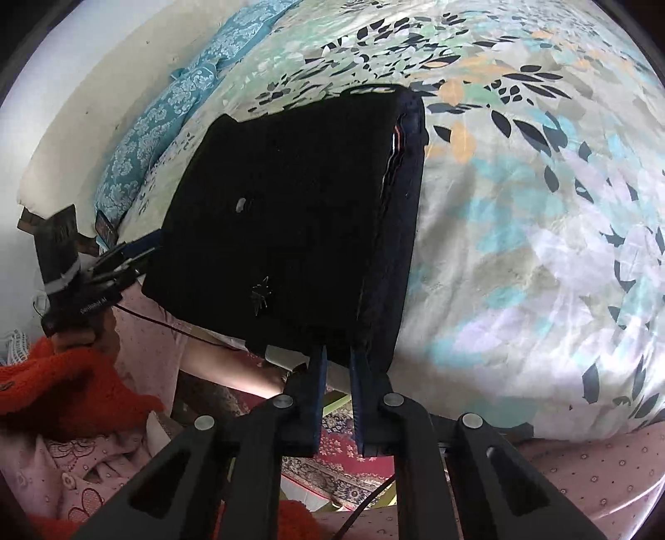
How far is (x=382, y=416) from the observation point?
0.241ft

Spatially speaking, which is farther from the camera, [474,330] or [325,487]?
[325,487]

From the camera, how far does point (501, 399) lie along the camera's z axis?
4.34 inches

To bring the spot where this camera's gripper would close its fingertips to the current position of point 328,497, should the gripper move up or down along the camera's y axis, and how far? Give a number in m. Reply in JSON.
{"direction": "down", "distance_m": 0.566}

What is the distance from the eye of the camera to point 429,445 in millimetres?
55

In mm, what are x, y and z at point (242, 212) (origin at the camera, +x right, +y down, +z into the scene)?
(-79, -61, 199)

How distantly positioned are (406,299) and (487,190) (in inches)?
3.64

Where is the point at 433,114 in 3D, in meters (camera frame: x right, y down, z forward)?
(0.087, -0.152, 0.179)

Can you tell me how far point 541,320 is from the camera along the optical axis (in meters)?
0.103

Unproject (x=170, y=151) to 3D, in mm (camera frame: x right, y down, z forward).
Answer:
(-484, -390, 554)

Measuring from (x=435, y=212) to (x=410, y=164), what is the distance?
0.036 m

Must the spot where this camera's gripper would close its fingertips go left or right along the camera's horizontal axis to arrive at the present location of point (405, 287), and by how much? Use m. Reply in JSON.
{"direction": "right", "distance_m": 0.039}

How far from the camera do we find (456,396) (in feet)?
0.408

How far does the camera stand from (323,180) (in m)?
0.167

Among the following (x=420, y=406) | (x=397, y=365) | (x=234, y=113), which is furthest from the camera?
(x=234, y=113)

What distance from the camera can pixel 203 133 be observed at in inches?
18.33

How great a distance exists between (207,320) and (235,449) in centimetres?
14.8

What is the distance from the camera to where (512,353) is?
0.358 feet

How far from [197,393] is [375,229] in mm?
1026

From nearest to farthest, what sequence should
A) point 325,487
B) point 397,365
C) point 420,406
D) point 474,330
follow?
point 420,406
point 474,330
point 397,365
point 325,487

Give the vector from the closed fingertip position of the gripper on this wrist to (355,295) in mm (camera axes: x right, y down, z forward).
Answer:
(9, -31, 9)

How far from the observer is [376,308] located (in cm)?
13.6

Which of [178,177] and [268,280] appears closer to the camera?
[268,280]

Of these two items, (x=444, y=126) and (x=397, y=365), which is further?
(x=444, y=126)

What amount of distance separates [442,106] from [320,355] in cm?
23.1

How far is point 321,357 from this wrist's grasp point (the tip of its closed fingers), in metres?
0.024

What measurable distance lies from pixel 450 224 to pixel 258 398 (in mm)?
785
